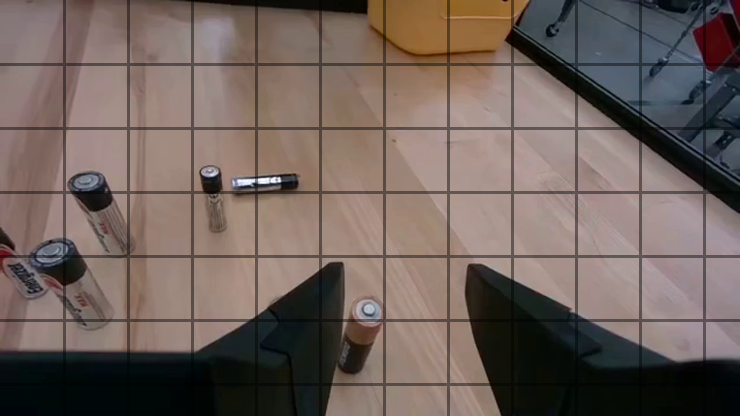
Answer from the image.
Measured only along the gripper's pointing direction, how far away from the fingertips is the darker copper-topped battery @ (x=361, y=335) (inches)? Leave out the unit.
1.1
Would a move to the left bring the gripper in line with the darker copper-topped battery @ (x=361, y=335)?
yep
